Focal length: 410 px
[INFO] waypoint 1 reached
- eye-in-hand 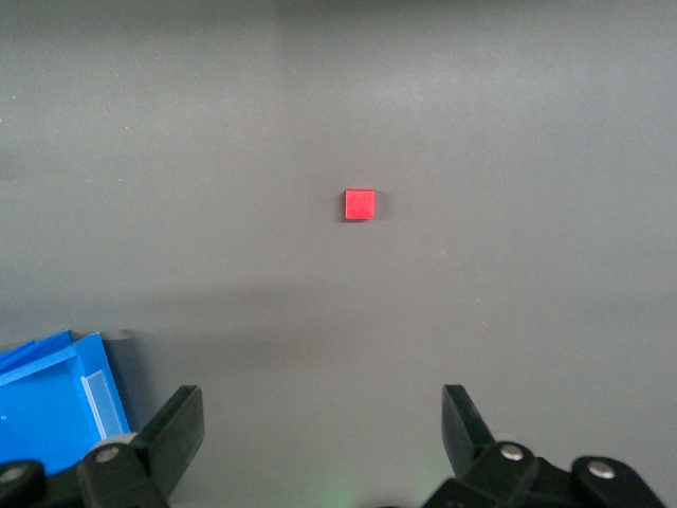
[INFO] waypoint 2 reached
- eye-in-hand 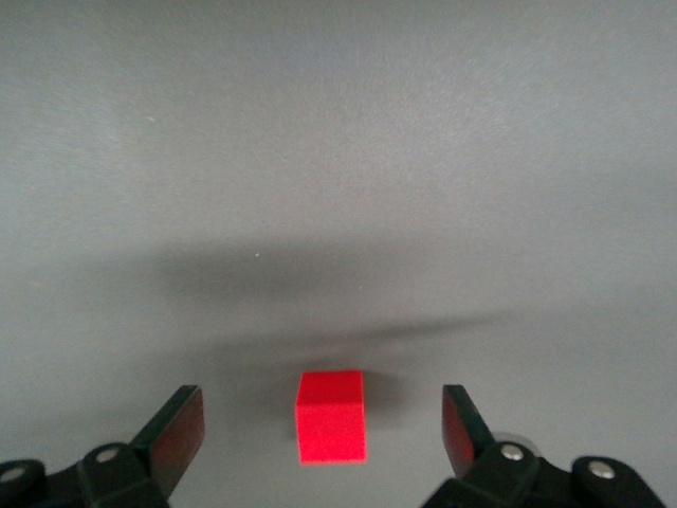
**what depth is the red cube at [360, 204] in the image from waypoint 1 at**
Relative to the camera, the red cube at [360, 204] in the image from waypoint 1 sits at a depth of 53.9 cm.

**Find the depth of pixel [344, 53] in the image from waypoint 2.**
The distance from the camera to pixel [344, 53] in the image from waypoint 2 comes out to 20.4 cm.

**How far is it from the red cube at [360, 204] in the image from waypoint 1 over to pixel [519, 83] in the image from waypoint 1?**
Straight-line distance, the red cube at [360, 204] in the image from waypoint 1 to pixel [519, 83] in the image from waypoint 1: 25.6 cm.

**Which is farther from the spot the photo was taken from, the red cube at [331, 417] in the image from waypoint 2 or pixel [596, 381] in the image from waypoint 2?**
Of the red cube at [331, 417] in the image from waypoint 2 and pixel [596, 381] in the image from waypoint 2, the more distant from the viewpoint is pixel [596, 381] in the image from waypoint 2.

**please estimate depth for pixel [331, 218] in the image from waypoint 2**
The depth of pixel [331, 218] in the image from waypoint 2 is 22.1 cm.

